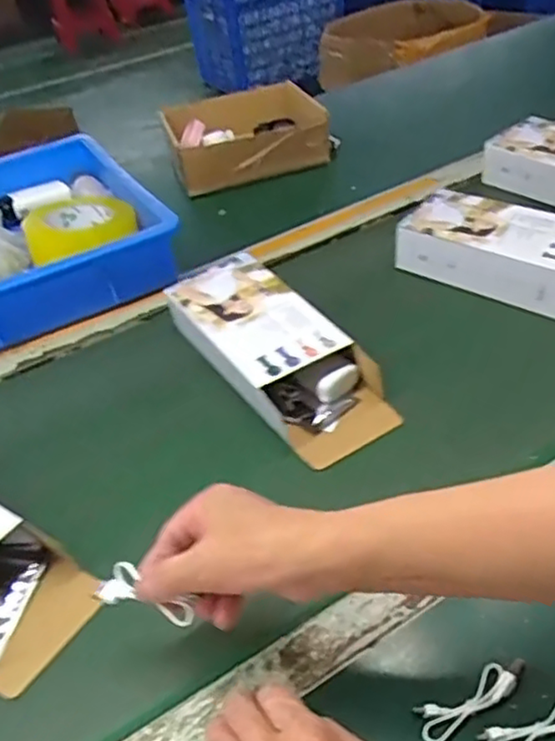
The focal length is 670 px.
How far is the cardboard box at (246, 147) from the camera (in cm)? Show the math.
Endpoints: (172, 154), (328, 115)
Real size ≈ 23.1 cm
Size in pixels = √((328 - 172)² + (154 - 115)²) = 161 px
Depth = focal length · real size / size in pixels = 670 · 23.1 / 161 = 96.1 cm
